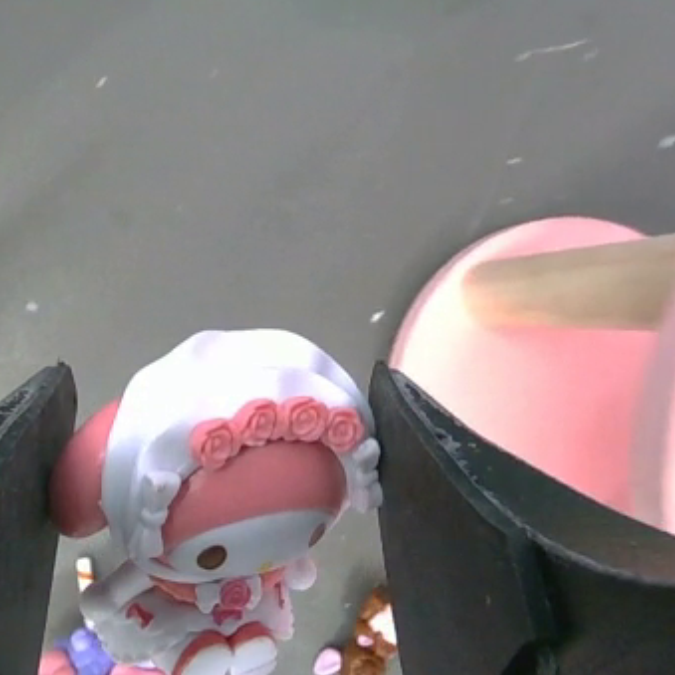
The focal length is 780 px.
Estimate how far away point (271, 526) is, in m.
0.125
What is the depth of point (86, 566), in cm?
34.2
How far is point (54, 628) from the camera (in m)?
0.339
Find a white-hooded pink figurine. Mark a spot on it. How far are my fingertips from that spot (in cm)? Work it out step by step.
Where the fingertips would meet: pixel (225, 381), depth ≈ 14.9 cm
White-hooded pink figurine: pixel (233, 452), depth ≈ 12.0 cm
Ahead = object depth - fingertip depth = 12.0 - 14.9 = -2.9 cm
Right of the fingertips ≈ 0.2 cm
Down from the fingertips ≈ 0.7 cm
Distance = √(ahead² + right² + down²) = √((-2.9)² + 0.2² + 0.7²) = 3.0 cm
